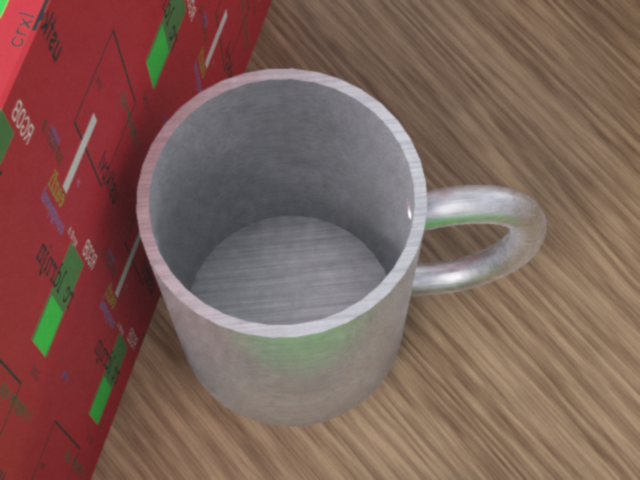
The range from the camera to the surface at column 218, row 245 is 0.408 metres.
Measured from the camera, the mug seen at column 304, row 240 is 0.408 metres away.
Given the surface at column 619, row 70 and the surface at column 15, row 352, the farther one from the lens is the surface at column 619, row 70.
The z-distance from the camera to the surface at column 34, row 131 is 0.252 metres.
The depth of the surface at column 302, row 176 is 0.381 metres.
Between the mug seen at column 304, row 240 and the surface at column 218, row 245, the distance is 0.028 metres.
